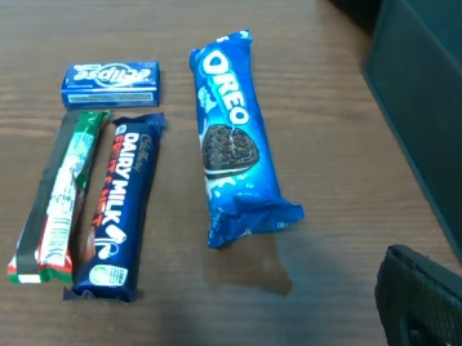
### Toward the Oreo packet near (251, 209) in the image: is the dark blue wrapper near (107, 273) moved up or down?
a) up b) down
a) up

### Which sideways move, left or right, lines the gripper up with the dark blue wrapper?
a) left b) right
a) left

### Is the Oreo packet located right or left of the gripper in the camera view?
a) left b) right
b) right

